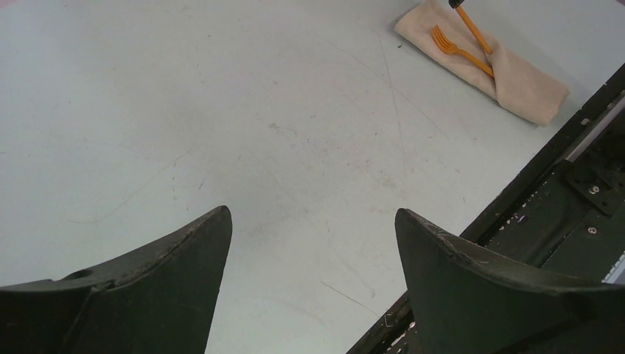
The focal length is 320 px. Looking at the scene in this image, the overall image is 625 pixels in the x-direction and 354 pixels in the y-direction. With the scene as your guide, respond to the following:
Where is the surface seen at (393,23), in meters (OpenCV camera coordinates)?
(0.127, -0.249, 0.505)

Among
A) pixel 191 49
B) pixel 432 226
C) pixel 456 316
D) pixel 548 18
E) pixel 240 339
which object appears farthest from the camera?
pixel 548 18

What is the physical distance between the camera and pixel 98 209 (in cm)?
38.5

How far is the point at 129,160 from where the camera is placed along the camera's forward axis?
408 millimetres

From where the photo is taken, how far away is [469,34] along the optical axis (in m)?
0.478

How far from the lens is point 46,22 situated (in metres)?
0.477

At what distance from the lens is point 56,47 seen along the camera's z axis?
462 mm

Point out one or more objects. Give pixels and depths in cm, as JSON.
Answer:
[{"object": "pale green table", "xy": [222, 110], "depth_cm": 43.8}]

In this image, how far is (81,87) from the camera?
442 millimetres

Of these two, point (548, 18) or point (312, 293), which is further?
point (548, 18)

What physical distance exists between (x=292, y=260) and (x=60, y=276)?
26.6 cm

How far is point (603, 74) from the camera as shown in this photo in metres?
0.485

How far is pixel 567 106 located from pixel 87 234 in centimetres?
67.4

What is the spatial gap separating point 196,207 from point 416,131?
1.010 ft

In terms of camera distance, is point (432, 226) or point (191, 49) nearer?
point (432, 226)

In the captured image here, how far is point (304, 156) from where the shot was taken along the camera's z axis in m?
0.420

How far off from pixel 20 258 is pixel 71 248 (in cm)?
5.5

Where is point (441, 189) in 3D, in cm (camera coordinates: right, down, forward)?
(16.5, 1.5, 41.1)
